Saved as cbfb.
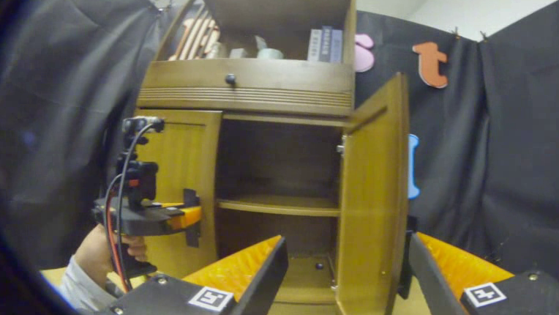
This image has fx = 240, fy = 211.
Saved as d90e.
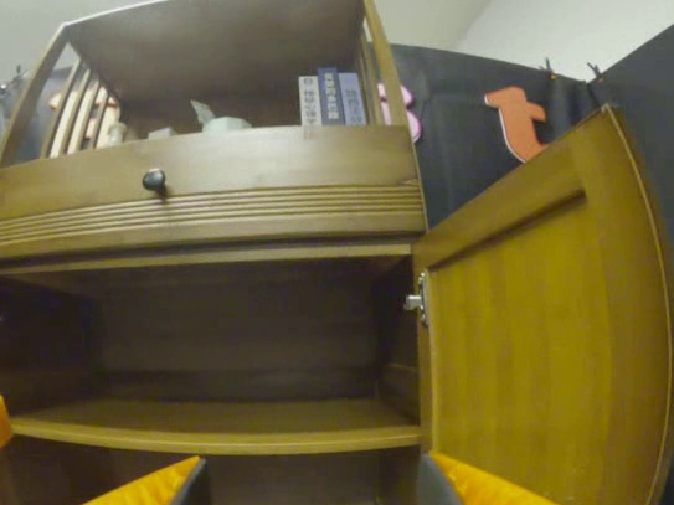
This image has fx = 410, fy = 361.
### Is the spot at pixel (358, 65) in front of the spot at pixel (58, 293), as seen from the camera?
No

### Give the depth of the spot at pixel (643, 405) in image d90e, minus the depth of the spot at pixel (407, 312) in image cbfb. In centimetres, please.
-38.3 cm

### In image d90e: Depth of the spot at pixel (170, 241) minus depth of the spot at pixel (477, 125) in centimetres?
-62.8 cm

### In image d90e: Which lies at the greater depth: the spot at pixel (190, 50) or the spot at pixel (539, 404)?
The spot at pixel (190, 50)

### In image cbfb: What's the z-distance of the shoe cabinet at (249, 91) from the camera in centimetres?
50.0 cm

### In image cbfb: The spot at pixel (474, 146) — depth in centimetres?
83.9 cm

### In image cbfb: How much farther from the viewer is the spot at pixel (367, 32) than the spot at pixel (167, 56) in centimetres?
41.2 cm

